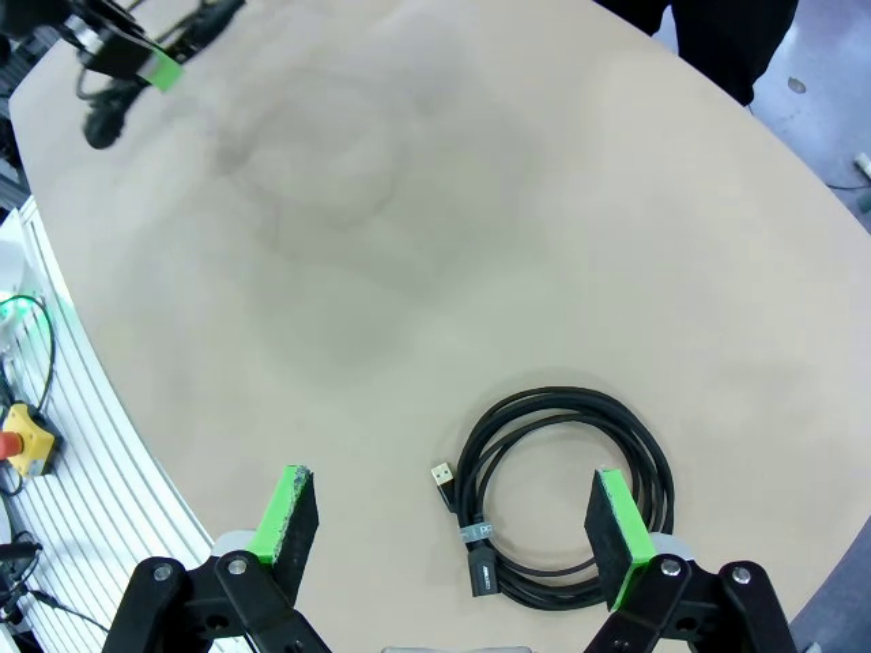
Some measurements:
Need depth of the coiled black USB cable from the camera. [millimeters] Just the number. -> 328
